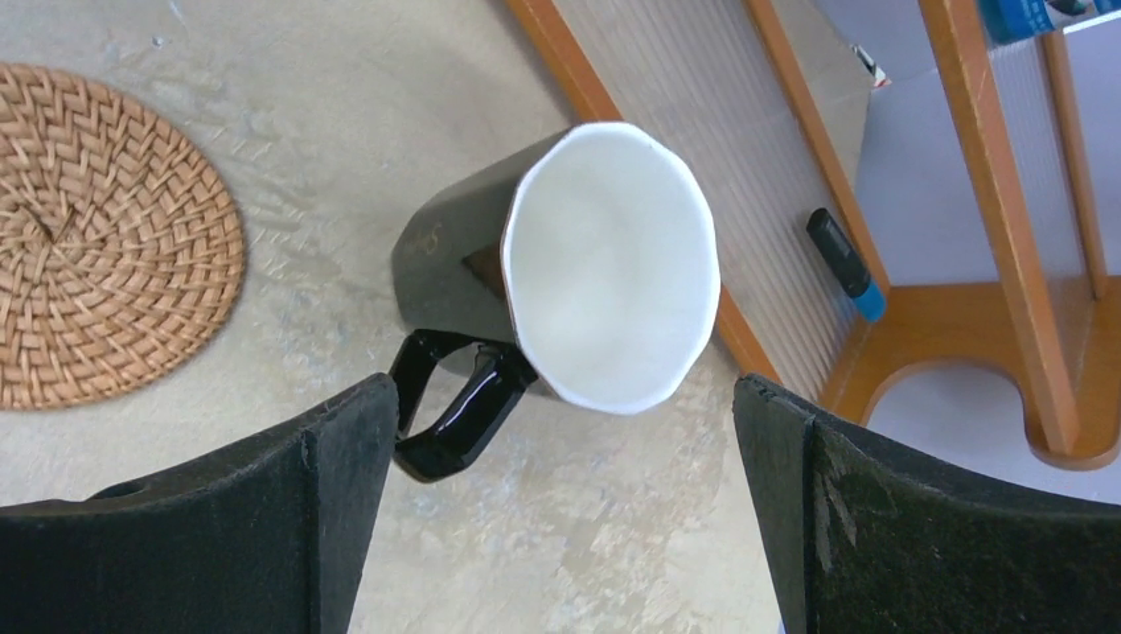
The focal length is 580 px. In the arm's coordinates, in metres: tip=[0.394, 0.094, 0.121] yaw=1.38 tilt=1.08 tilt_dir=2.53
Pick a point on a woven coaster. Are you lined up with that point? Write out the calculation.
Woven coaster: at (122, 245)
Going straight down, the gripper lands at: (545, 383)
Offset right in the picture ≈ -0.094 m
Offset up in the picture ≈ 0.042 m
Picture right, in the arm's axes = (cos(yaw), sin(yaw)) = (cos(1.38), sin(1.38)) = (0.190, 0.982)
Picture up, in the arm's axes = (-sin(yaw), cos(yaw)) = (-0.982, 0.190)
Move = offset right * picture right + offset up * picture up = -0.094 * (0.190, 0.982) + 0.042 * (-0.982, 0.190) = (-0.059, -0.084) m
Goal = tip + move = (0.394, 0.094) + (-0.059, -0.084) = (0.335, 0.010) m
Distance to move = sqrt((-0.059)^2 + (-0.084)^2) = 0.103 m
Lined up (within 0.02 m)? 0.103 >= 0.02, so no
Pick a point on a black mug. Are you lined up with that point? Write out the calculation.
Black mug: at (596, 185)
Going straight down, the gripper lands at: (545, 383)
Offset right in the picture ≈ 0.035 m
Offset up in the picture ≈ 0.065 m
Picture right, in the arm's axes = (cos(yaw), sin(yaw)) = (cos(1.38), sin(1.38)) = (0.190, 0.982)
Picture up, in the arm's axes = (-sin(yaw), cos(yaw)) = (-0.982, 0.190)
Move = offset right * picture right + offset up * picture up = 0.035 * (0.190, 0.982) + 0.065 * (-0.982, 0.190) = (-0.057, 0.047) m
Goal = tip + move = (0.394, 0.094) + (-0.057, 0.047) = (0.337, 0.141) m
Distance to move = sqrt((-0.057)^2 + 0.047^2) = 0.074 m
Lined up (within 0.02 m)? 0.074 >= 0.02, so no
